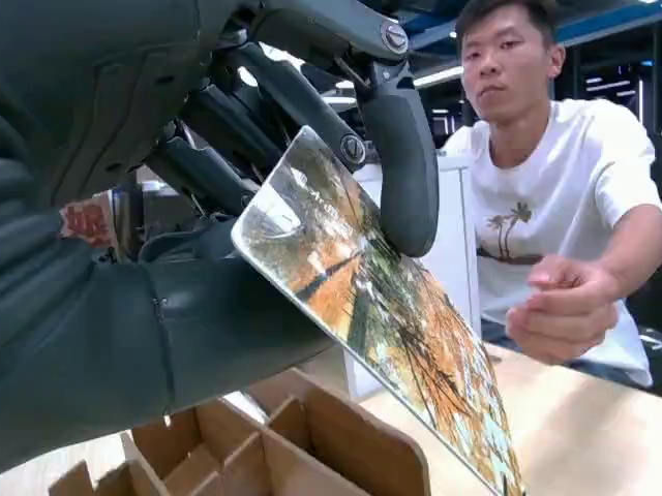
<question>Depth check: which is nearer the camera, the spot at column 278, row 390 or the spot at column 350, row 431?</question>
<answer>The spot at column 350, row 431</answer>
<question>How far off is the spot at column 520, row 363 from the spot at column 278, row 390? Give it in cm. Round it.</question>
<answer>35cm</answer>
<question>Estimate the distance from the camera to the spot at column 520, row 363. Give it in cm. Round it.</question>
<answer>50cm</answer>
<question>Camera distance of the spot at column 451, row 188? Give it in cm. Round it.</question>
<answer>52cm</answer>
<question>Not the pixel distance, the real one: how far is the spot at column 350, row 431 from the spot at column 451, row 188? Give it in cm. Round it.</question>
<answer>38cm</answer>
